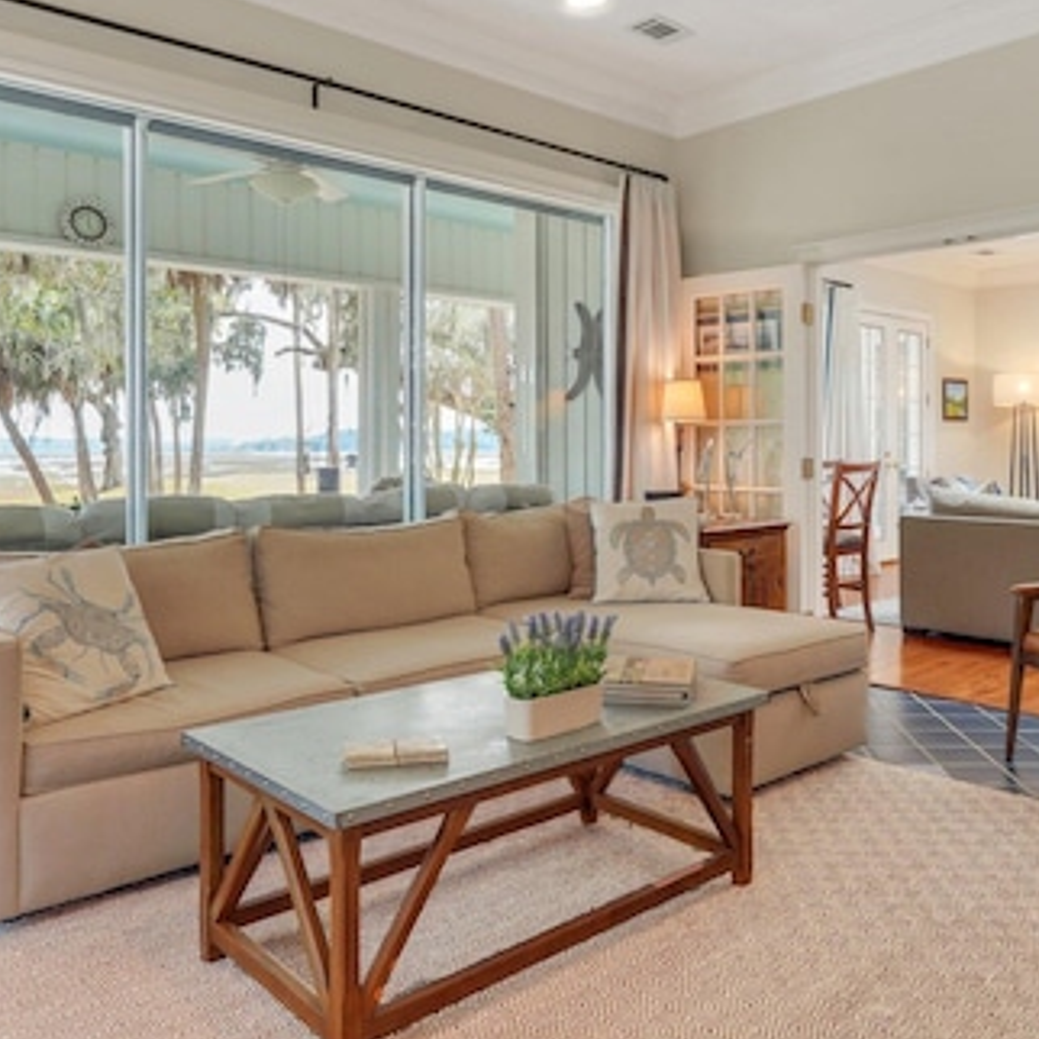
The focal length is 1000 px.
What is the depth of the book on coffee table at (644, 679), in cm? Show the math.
Opposite edges: (603, 680), (696, 681)
Real span ≈ 22.8 cm
Span in the image = √((696 − 603)² + (681 − 680)²) = 93 px
Depth = focal length × real span ÷ span in the image = 1000 × 22.8 ÷ 93 = 245.2 cm
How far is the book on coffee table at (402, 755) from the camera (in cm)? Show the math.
Opposite edges: (342, 759), (449, 753)
Real span ≈ 21.0 cm
Span in the image = √((449 − 342)² + (759 − 753)²) = 107 px
Depth = focal length × real span ÷ span in the image = 1000 × 21.0 ÷ 107 = 196.3 cm
